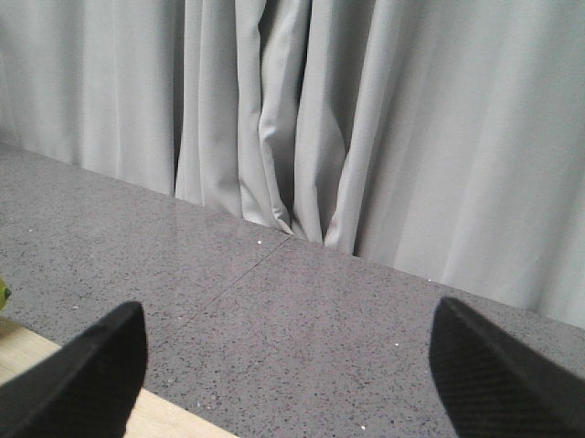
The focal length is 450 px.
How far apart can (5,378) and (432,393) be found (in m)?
0.31

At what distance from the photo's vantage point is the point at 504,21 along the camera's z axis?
45.5cm

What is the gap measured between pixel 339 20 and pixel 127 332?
1.515 feet

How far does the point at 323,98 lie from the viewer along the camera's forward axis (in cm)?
51.1

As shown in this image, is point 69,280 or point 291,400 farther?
point 69,280

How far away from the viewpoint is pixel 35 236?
51.4 cm

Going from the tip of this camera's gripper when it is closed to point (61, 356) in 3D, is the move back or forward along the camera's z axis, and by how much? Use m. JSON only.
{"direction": "back", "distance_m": 0.031}

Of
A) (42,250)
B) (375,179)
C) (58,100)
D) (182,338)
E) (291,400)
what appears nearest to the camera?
(291,400)

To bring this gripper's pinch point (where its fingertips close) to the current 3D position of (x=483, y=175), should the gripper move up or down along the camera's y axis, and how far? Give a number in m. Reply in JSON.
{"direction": "up", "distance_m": 0.069}

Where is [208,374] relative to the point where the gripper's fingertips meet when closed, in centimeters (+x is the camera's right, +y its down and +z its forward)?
(-6.9, 9.7, 23.5)

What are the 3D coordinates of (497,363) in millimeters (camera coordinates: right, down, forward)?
(38, 29, 86)

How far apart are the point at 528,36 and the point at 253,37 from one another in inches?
11.38

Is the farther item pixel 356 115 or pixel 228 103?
pixel 228 103

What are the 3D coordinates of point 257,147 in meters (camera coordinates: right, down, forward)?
(-0.049, -0.080, 0.572)

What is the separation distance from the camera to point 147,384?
0.33 meters

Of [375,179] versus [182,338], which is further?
[375,179]

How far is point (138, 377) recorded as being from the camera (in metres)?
0.11

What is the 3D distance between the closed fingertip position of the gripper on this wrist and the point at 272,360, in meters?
0.28

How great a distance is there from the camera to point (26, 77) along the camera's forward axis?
2.353 ft

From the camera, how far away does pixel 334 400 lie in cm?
34.6

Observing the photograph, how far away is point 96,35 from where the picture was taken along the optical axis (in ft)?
2.15

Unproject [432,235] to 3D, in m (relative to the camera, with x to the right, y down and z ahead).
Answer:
(0.168, 0.033, 0.551)

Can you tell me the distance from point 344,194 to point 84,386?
0.48 m

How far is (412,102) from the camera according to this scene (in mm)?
534

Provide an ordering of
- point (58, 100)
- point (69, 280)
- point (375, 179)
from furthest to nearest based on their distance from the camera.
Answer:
point (58, 100) > point (375, 179) > point (69, 280)

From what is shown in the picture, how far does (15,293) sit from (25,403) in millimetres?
407

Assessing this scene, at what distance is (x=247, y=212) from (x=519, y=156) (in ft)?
1.15
